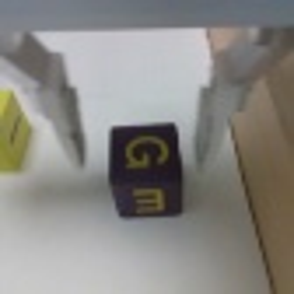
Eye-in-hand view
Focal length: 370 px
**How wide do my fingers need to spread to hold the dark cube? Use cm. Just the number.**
3.4

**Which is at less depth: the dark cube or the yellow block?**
dark cube

